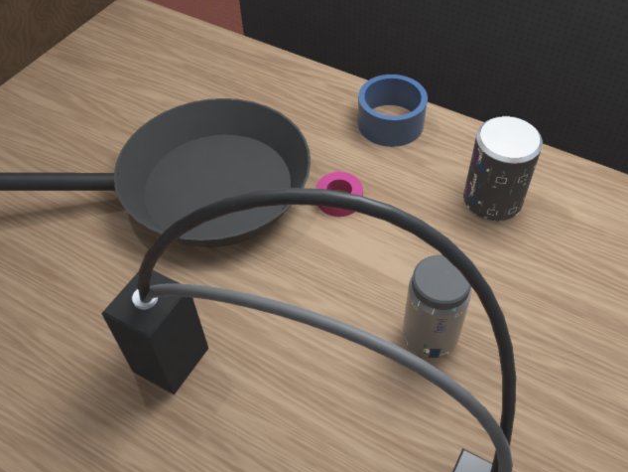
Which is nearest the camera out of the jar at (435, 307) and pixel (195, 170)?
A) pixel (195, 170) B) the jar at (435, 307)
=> B
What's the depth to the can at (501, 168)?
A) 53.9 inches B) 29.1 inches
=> B
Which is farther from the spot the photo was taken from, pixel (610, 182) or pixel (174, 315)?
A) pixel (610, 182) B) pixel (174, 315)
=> A
